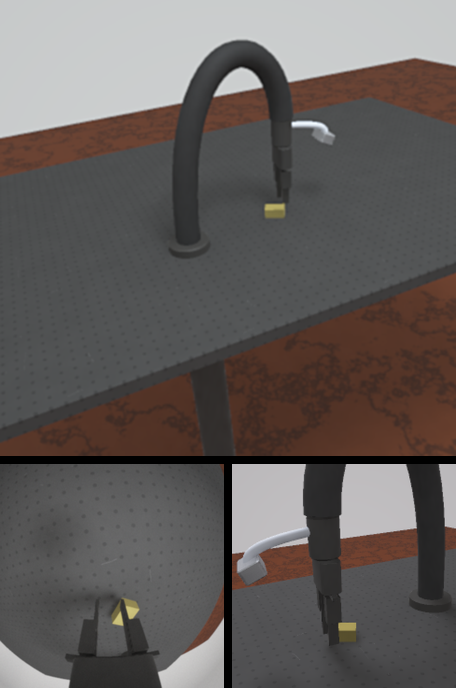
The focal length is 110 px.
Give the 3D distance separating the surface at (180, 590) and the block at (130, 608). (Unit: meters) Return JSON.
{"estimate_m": 0.119}
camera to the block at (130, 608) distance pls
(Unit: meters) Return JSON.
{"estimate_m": 0.163}
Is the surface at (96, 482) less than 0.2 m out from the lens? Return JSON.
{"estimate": true}
